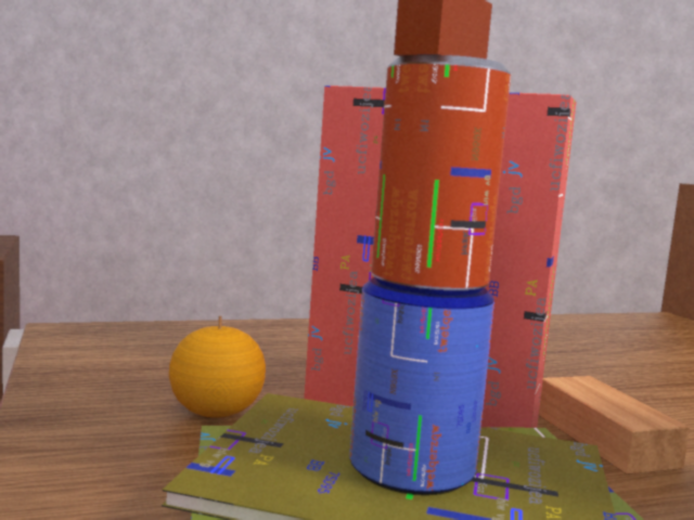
What is the range offset of the block near (614,425) behind the can near (420,388)?
Depth difference is 154 millimeters.

Please determine how far apart the block near (614,425) and the can near (420,388) are.
Roughly 229 millimeters in a straight line.

Can you tell how far point (565,473) is from the camera?
420 millimeters.

